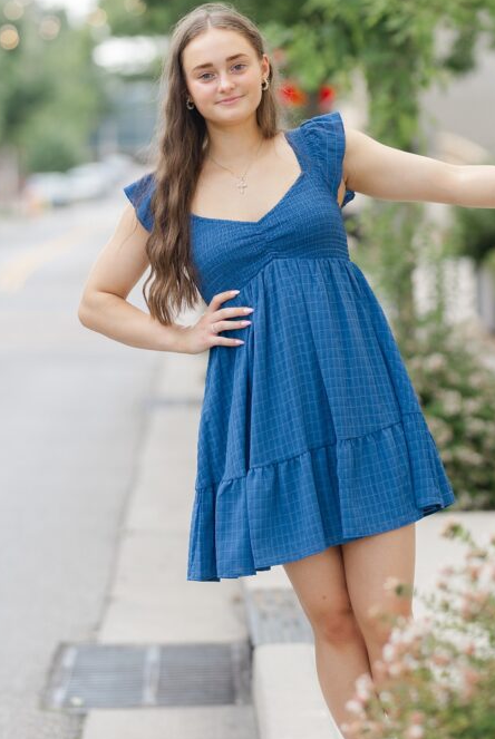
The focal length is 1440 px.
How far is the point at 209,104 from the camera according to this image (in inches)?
130

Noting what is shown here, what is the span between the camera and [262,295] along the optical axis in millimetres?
3213

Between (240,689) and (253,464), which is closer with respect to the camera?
(253,464)

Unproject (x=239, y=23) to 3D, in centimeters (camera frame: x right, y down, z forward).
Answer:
(-2, -80, 333)

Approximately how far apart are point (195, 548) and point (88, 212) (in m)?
69.0

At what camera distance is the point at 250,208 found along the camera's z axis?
328cm

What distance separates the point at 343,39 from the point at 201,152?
4736mm

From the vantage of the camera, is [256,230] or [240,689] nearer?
[256,230]

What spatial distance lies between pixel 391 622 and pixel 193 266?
3.83ft

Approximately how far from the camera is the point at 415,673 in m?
2.34

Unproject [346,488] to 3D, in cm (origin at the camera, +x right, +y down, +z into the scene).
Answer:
(21, 25, 309)

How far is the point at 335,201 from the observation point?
10.9 feet

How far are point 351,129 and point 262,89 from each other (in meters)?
0.23

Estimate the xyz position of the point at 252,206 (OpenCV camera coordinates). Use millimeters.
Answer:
(11, -371, 3284)

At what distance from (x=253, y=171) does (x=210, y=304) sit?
0.33 m

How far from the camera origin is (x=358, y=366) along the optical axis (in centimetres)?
317

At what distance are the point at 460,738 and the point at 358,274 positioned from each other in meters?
1.31

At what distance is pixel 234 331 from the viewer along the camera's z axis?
10.7ft

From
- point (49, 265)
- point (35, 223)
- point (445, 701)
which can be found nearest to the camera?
point (445, 701)

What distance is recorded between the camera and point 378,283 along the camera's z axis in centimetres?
778

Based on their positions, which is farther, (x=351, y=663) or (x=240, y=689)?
(x=240, y=689)

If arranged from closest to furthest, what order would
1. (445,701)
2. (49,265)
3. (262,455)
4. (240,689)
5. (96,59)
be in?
1. (445,701)
2. (262,455)
3. (240,689)
4. (96,59)
5. (49,265)

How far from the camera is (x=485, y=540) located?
6368 millimetres
